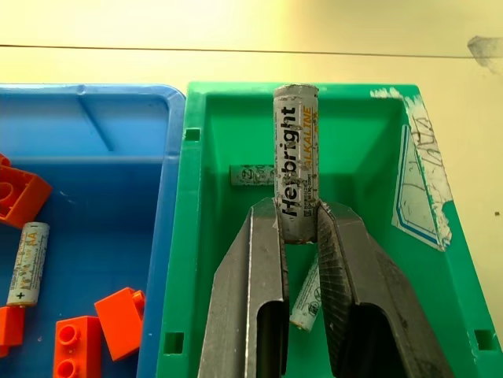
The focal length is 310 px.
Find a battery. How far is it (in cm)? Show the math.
Pixel: (296, 174)
Edges: (295, 84), (297, 242)
Size in pixels = sqrt((297 - 295)**2 + (242 - 84)**2) = 158 px
Physical size ~ 4.8 cm
Depth = focal length * physical size / size in pixels = 310 * 4.8 / 158 = 9.4 cm
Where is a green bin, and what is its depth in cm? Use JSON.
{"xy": [369, 157], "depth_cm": 19.3}
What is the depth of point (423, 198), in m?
0.139
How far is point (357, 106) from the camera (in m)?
0.163
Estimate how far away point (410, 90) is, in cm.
16.1
